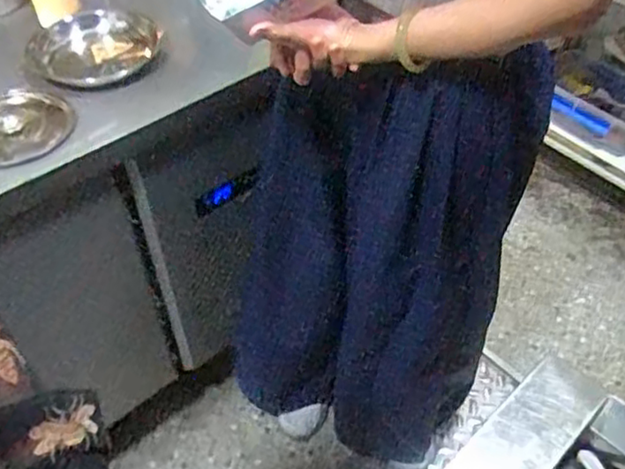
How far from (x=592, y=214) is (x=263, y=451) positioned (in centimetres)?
108.2

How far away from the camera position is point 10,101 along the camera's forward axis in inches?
36.97

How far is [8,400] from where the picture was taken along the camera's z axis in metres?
0.385

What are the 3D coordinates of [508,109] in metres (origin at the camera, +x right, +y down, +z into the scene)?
(0.248, -0.158, 0.836)

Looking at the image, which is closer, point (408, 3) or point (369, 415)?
point (408, 3)

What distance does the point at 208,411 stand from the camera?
144.3 centimetres

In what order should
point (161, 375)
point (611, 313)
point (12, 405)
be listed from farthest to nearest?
point (611, 313), point (161, 375), point (12, 405)

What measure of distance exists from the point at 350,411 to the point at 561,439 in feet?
2.600

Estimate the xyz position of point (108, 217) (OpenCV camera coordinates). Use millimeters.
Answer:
(-306, -26, 1044)

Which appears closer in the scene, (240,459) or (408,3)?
(408,3)

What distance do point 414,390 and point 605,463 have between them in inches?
26.92

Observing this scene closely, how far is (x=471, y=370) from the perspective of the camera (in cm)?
124.3

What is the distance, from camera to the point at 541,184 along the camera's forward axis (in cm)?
192.5

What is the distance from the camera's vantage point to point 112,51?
3.469 ft

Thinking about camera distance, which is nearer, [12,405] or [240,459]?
[12,405]

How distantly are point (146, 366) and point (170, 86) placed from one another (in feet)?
1.684

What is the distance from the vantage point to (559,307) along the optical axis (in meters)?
1.620

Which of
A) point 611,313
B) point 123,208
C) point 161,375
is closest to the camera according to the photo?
point 123,208

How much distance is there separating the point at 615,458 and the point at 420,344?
2.074 ft

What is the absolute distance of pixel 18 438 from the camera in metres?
0.377

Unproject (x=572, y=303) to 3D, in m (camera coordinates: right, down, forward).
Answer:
(0.639, 0.169, 1.625)

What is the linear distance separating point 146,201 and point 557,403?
0.659 metres

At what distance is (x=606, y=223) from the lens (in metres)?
1.786
